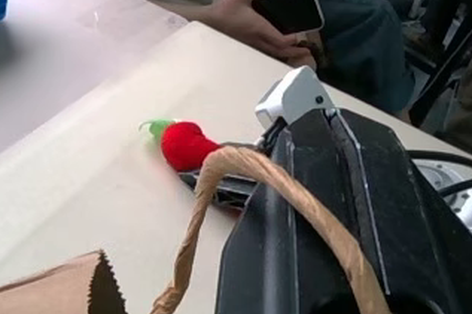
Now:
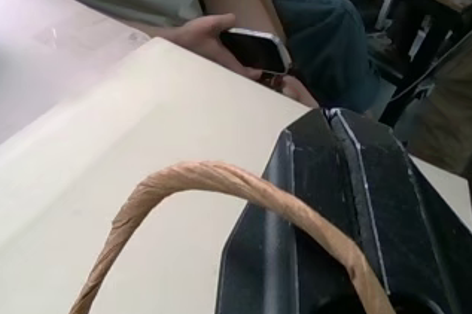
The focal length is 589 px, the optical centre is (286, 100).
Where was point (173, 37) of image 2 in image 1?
[208, 15]
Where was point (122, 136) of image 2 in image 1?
[161, 116]
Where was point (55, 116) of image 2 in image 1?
[98, 96]
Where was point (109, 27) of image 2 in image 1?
[148, 11]
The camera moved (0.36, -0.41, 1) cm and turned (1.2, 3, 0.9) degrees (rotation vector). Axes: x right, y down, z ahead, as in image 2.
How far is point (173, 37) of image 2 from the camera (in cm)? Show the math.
Match in image 1: (208, 15)
Lens distortion: small
Corrected for the turn = (208, 15) rotated by (-1.2, -3, -0.9) degrees = (175, 28)
Shift in y = 28 - 37 = -9 px, too small to triangulate
Estimated depth ~ 79.9 cm
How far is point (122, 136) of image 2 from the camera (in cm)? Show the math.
Match in image 1: (161, 116)
Lens distortion: small
Corrected for the turn = (161, 116) rotated by (-1.2, -3, -0.9) degrees = (129, 131)
Shift in x = 129 - 122 = 7 px, too small to triangulate
Estimated depth ~ 49.7 cm
